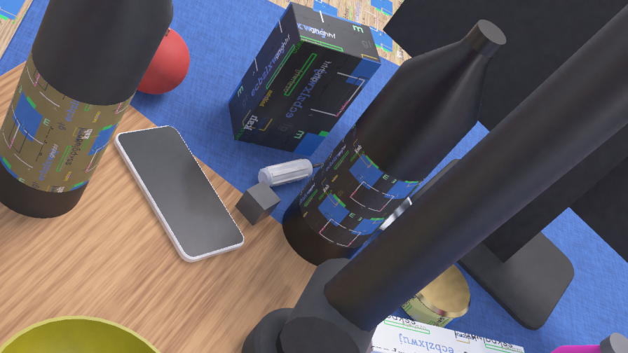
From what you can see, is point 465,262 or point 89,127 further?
point 465,262

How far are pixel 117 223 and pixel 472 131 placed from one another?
23.68 inches

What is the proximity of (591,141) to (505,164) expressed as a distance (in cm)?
5.7

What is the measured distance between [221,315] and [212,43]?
39.2 cm

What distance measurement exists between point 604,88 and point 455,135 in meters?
0.261

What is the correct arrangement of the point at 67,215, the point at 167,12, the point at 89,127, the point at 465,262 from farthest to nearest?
the point at 465,262, the point at 67,215, the point at 89,127, the point at 167,12

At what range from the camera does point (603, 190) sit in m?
0.961

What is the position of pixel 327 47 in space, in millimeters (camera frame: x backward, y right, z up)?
(-866, 14, 132)

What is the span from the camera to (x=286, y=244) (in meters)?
0.889

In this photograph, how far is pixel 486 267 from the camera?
101.8cm

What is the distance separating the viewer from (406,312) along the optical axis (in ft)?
2.981

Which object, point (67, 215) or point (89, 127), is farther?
point (67, 215)

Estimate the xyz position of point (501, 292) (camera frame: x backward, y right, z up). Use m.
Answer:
(-1.002, 0.223, -0.138)

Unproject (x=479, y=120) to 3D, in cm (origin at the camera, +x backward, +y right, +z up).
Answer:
(-101.2, 19.9, 6.8)

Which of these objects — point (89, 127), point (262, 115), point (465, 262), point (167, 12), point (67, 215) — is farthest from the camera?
point (465, 262)

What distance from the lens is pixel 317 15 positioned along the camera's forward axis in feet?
2.933

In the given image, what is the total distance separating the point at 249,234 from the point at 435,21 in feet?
1.129

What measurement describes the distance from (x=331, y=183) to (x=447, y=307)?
19.6 cm

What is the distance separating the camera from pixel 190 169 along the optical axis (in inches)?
34.48

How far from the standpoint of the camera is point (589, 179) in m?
0.937

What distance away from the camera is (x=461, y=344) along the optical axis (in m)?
0.873

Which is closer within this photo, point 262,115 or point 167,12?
point 167,12

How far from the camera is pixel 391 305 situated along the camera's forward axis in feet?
2.176
